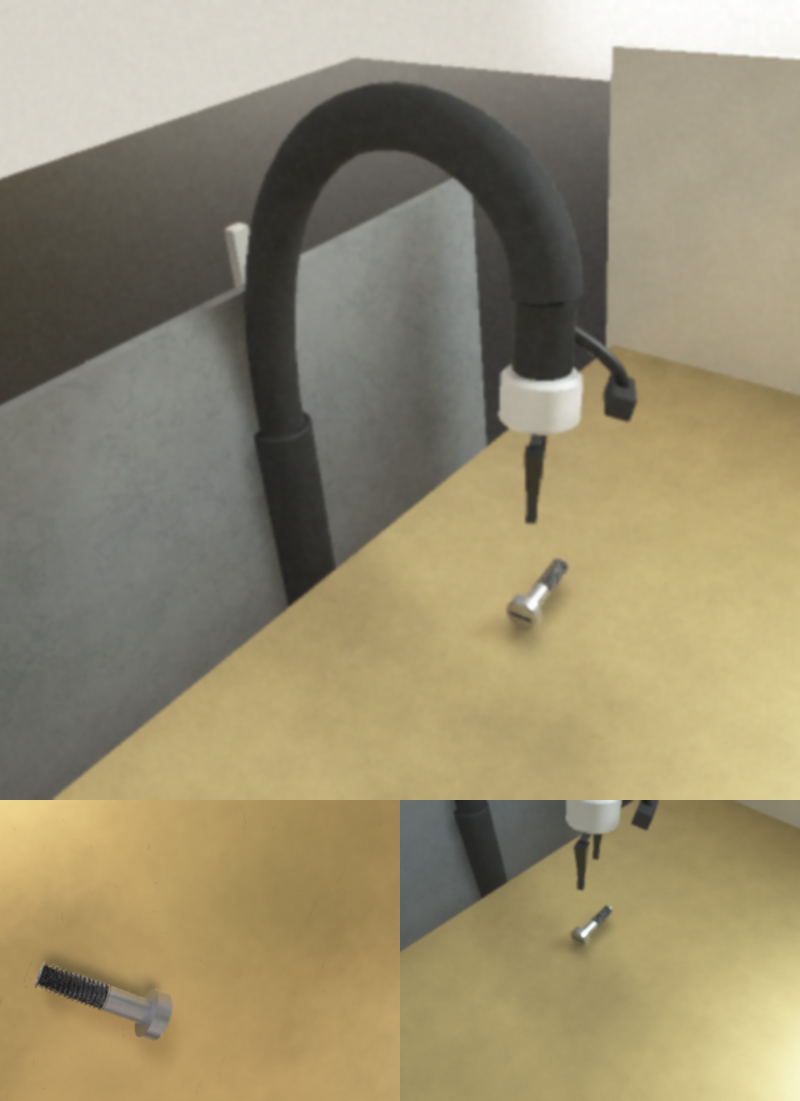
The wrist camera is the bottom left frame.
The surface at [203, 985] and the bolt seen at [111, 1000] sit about 84 millimeters from each other.
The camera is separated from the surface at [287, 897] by 283 millimeters.
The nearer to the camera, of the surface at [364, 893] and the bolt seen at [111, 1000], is the bolt seen at [111, 1000].
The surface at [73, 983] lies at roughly 203 millimeters from the camera.
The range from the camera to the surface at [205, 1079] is 289 millimeters.
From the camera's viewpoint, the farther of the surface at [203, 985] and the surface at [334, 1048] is the surface at [334, 1048].
